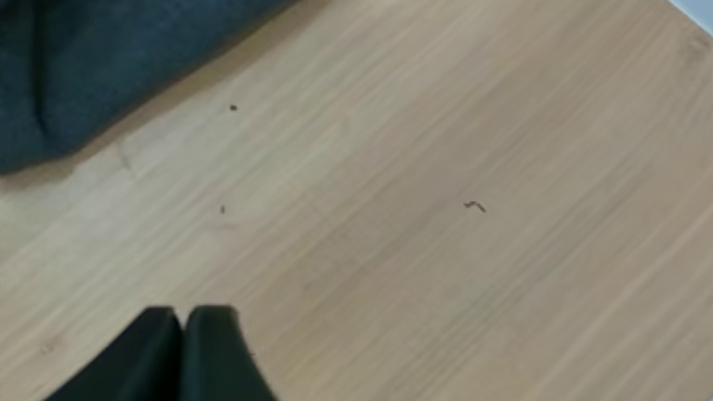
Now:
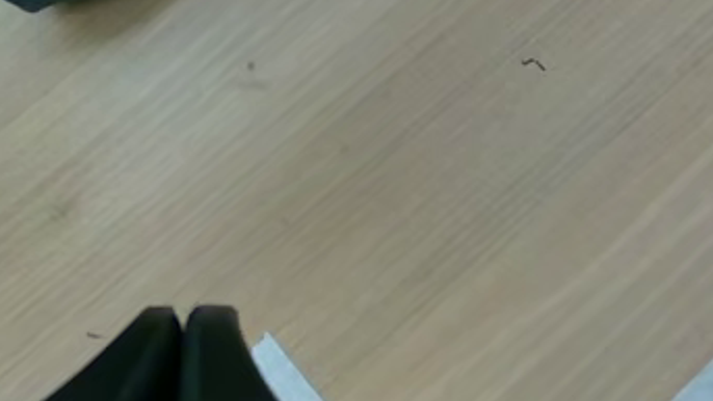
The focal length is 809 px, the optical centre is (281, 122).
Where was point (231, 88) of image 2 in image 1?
[205, 230]
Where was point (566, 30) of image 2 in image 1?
[503, 175]
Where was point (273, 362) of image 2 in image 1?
out of view
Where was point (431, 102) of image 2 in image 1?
[384, 242]
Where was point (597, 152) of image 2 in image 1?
[533, 286]
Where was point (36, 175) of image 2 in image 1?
[26, 312]
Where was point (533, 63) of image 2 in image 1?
[474, 205]
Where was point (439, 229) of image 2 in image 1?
[394, 359]
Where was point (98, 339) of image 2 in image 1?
out of view
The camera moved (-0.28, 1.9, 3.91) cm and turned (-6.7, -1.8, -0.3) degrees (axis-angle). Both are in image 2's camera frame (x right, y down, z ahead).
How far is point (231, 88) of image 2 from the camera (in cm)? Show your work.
Same point in image 1: (205, 230)
Lens distortion: small
Without the rotation = (205, 230) rotated by (6.7, 1.8, 0.3) degrees = (231, 134)
Shift in y = 134 − 88 = 46 px
Pixels from centre = 134 − 122 = 12 px
Depth = (focal length × move down − pixels from centre × move ahead) / shift = (809 × 1.9 − 12 × 3.91) / 46 = (1537.1 − 46.92) / 46 = 1490.18 / 46 = 32.4 cm
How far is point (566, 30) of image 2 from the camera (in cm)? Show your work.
Same point in image 1: (503, 175)
Lens distortion: small
Without the rotation = (503, 175) rotated by (6.7, 1.8, 0.3) degrees = (530, 82)
Shift in y = 82 − 30 = 52 px
Pixels from centre = 82 − 122 = -40 px
Depth = (focal length × move down − pixels from centre × move ahead) / shift = (809 × 1.9 − (-40) × 3.91) / 52 = (1537.1 − (-156.4)) / 52 = 1693.5 / 52 = 32.6 cm
